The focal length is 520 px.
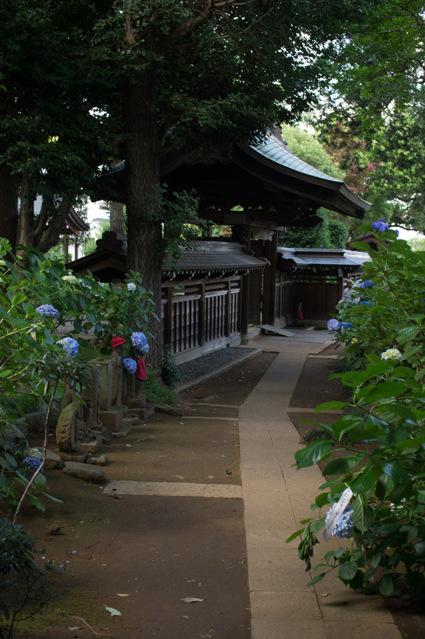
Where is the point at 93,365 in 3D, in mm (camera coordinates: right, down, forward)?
(-1354, 522, 5879)

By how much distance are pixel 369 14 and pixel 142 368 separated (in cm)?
694

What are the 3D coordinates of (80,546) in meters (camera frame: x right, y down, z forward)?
(-0.87, 1.49, 3.40)

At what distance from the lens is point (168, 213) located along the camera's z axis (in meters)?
8.08

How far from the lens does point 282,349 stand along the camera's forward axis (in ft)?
49.4

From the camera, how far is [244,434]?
6.72 m

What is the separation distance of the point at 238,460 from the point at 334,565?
99.5 inches

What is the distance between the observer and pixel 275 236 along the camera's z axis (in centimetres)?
1797

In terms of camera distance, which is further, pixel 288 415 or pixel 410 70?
pixel 410 70

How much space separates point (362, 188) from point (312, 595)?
1209 inches

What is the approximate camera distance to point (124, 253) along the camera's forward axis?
335 inches

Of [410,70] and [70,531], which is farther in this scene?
[410,70]

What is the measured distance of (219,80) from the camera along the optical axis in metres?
8.33

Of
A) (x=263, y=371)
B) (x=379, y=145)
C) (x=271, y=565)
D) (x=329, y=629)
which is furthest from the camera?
(x=379, y=145)

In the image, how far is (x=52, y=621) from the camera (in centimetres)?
253

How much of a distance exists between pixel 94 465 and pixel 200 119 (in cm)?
501

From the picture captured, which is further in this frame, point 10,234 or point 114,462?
point 10,234

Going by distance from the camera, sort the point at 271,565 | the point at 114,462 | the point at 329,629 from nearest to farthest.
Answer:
the point at 329,629 → the point at 271,565 → the point at 114,462

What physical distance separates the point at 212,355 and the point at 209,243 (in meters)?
2.78

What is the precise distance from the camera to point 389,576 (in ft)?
8.99

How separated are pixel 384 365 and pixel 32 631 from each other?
203 centimetres

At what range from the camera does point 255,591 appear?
297 centimetres

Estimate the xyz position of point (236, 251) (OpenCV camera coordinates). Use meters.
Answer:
(0.66, -1.85, 14.09)
